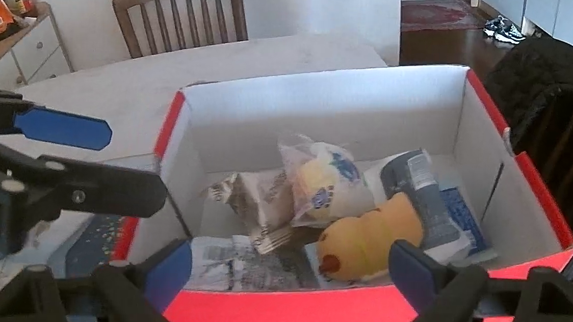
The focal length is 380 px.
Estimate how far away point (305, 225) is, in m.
0.292
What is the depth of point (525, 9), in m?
2.062
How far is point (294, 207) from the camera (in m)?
0.313
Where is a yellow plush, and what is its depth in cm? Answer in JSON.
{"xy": [355, 246], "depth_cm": 24.2}
